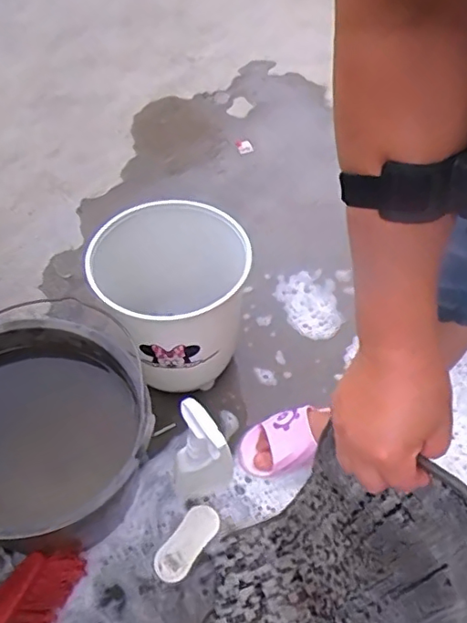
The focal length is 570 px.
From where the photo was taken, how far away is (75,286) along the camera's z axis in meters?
1.129

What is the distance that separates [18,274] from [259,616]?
781mm

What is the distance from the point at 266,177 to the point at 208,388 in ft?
1.974

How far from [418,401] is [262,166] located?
109.0cm

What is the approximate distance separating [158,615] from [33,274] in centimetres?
69.8

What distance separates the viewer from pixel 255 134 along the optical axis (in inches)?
56.63

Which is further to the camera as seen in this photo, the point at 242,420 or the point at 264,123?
the point at 264,123

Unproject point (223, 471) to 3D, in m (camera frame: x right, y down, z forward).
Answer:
(-0.017, 0.252, 0.893)

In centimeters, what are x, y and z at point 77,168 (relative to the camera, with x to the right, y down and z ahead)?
(-36.7, -33.8, 134.4)

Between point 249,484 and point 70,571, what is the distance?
0.936 ft

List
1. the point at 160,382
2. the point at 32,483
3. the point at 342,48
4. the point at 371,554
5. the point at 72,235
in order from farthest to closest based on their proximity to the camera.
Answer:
1. the point at 72,235
2. the point at 32,483
3. the point at 160,382
4. the point at 371,554
5. the point at 342,48

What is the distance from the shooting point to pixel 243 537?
82.3 centimetres

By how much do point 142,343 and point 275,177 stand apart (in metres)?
0.681

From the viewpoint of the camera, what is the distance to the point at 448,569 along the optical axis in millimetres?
479

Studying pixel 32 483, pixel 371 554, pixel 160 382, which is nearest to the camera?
pixel 371 554

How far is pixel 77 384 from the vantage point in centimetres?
111.9

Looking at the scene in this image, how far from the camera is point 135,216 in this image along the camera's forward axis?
0.896 m

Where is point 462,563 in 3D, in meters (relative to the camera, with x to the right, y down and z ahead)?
(0.183, 0.201, 0.453)

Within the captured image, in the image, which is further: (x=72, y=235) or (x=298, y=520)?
(x=72, y=235)

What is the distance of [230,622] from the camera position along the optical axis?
0.753 m

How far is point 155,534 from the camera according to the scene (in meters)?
0.841

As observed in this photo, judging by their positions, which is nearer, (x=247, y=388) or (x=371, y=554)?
(x=371, y=554)

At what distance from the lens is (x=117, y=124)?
58.35 inches
